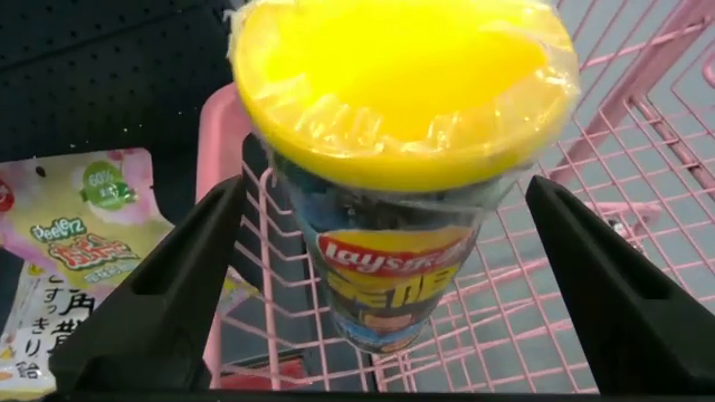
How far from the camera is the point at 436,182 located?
0.199 feet

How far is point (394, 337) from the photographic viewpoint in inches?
7.01

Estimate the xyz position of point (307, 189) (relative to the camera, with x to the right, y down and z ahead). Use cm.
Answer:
(-0.9, -0.3, 7.5)

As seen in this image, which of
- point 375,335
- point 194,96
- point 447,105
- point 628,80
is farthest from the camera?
point 194,96

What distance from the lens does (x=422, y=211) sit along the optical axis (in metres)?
0.07

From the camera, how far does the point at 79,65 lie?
36.5 cm

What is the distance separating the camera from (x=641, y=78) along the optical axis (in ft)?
1.08

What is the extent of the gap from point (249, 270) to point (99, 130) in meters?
0.26

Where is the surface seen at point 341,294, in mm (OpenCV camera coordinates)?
(-5, 33, 132)

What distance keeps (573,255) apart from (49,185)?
0.31 m

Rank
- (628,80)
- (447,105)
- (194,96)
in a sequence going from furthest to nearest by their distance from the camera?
(194,96), (628,80), (447,105)

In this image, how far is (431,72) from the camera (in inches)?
2.51

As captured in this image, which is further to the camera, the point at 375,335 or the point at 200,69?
the point at 200,69

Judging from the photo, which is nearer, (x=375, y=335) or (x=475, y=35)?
(x=475, y=35)

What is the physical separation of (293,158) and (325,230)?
28mm

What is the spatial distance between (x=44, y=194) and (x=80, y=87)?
192 mm

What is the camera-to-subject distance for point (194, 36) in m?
0.36

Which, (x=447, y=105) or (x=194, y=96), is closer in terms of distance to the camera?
(x=447, y=105)

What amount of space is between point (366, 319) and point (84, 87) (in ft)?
1.36

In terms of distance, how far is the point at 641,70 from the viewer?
32.5 cm

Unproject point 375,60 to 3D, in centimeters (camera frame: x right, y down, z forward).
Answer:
(0.4, -2.5, 6.6)

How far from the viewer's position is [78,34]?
0.34m

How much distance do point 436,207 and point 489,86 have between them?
24mm
